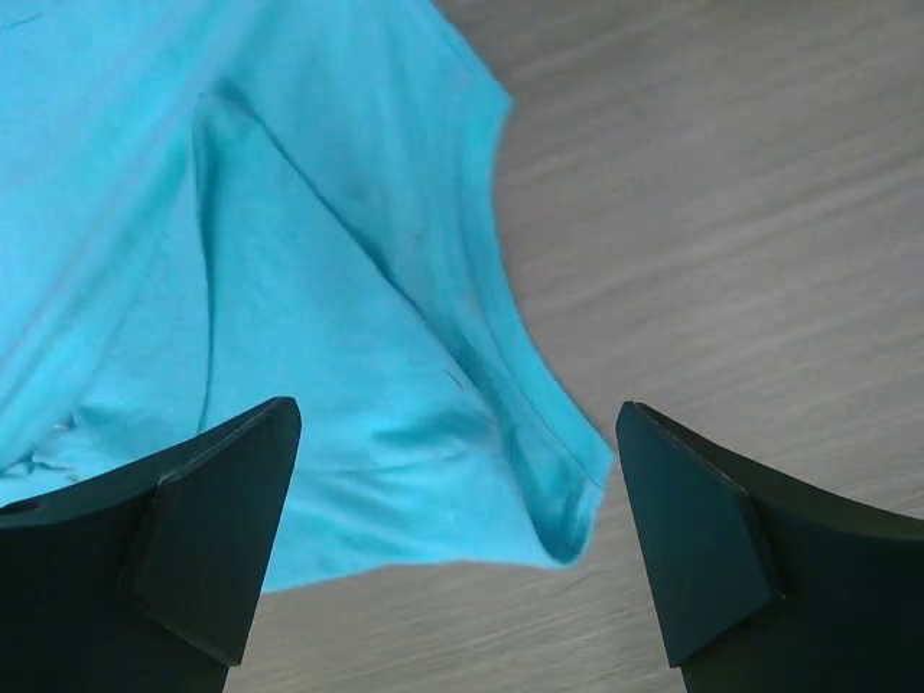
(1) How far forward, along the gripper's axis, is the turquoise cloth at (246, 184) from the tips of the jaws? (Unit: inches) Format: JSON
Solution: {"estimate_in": 4.5}
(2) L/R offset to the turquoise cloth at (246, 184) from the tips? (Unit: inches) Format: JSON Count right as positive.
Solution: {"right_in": -3.4}
